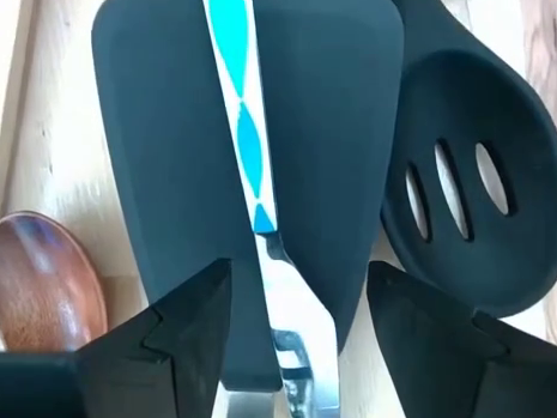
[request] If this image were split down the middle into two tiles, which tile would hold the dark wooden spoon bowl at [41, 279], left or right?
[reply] left
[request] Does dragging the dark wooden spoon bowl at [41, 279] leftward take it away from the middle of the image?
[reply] yes
